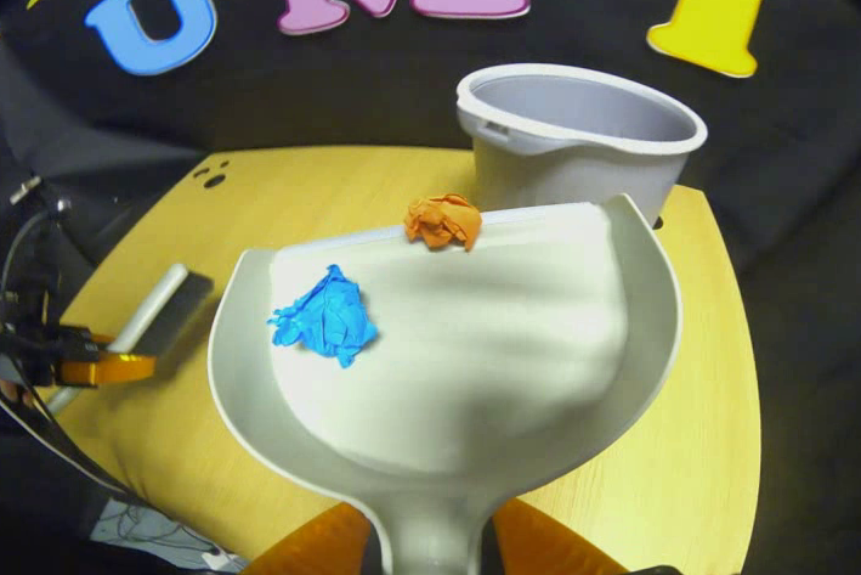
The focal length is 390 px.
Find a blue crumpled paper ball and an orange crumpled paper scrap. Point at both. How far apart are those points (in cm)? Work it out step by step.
Blue crumpled paper ball: pixel (323, 319), depth ≈ 16.7 cm
Orange crumpled paper scrap: pixel (442, 220), depth ≈ 16.8 cm
Offset in the image plane ≈ 7.3 cm
Depth offset = 16.8 - 16.7 = 0.1 cm
Total distance = √(offset in the image plane² + depth offset²) = √(7.3² + 0.1²) = 7.3 cm
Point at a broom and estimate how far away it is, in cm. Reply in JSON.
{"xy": [157, 316], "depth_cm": 25.5}
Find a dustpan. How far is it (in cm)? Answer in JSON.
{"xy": [490, 361], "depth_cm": 15.0}
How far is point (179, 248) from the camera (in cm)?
41.3
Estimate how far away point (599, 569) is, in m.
0.070
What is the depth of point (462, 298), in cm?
16.2
